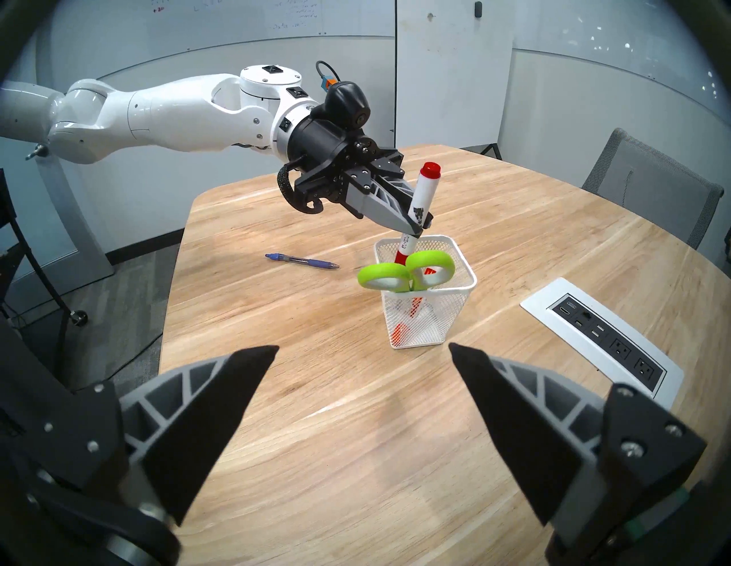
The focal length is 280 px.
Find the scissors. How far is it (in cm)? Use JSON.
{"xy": [405, 272], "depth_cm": 21.7}
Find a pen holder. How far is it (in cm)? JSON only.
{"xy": [443, 315], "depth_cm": 29.6}
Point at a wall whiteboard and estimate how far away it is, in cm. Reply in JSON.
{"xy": [292, 20], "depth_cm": 149.0}
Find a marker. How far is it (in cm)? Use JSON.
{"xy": [423, 197], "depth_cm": 23.9}
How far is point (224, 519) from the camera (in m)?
0.201
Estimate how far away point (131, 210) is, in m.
1.685
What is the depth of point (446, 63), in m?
1.876
